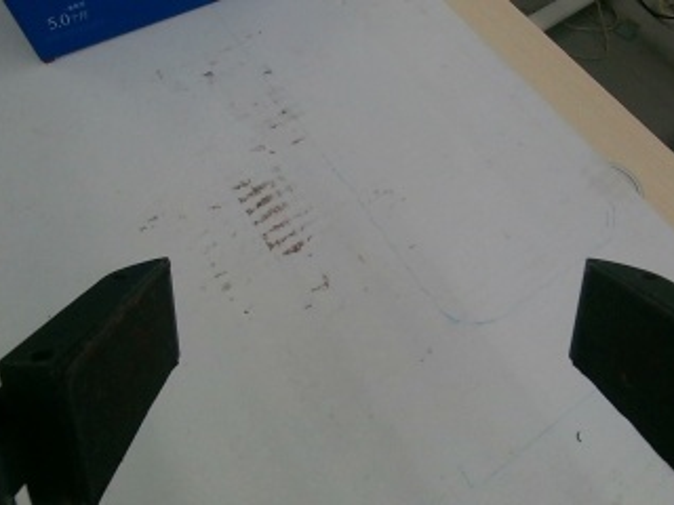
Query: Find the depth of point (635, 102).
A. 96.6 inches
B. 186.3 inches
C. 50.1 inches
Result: C
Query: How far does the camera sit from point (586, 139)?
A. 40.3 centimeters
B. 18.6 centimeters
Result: A
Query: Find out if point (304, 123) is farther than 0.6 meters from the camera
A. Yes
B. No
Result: B
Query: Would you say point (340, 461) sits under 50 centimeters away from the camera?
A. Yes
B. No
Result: A
